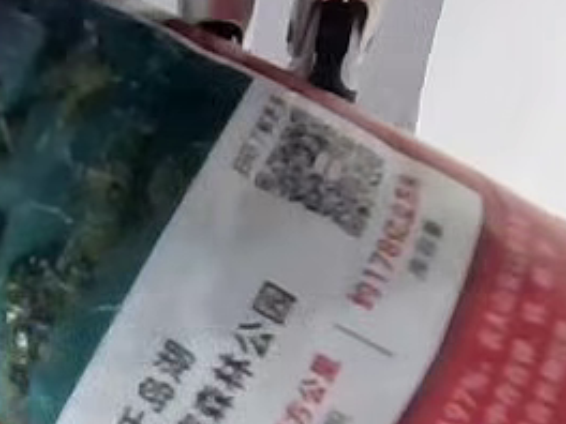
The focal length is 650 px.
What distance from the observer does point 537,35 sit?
39.0cm

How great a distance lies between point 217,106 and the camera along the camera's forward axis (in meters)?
0.073

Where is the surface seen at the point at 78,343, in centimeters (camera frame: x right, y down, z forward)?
(-2.2, 1.4, 6.7)

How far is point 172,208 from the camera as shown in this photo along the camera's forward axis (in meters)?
0.069

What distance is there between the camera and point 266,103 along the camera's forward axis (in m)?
0.077

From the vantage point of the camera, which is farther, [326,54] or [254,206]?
[326,54]

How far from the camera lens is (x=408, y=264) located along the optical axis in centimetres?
7.5

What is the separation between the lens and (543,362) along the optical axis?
0.245 ft

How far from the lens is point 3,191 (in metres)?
0.066

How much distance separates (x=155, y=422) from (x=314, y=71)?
9.4cm

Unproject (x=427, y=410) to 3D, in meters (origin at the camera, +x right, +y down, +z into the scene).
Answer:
(0.014, 0.020, 0.072)

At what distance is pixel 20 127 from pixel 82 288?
1.9 centimetres

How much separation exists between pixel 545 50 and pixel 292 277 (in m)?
0.349

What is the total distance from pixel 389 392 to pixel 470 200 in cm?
2.6

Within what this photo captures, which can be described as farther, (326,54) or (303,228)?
(326,54)

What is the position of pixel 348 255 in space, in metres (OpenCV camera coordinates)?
(0.007, 0.005, 0.074)

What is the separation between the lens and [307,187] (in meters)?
0.075

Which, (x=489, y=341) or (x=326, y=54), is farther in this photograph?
(x=326, y=54)

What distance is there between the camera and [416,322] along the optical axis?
0.073 meters

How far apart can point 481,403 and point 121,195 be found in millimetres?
43
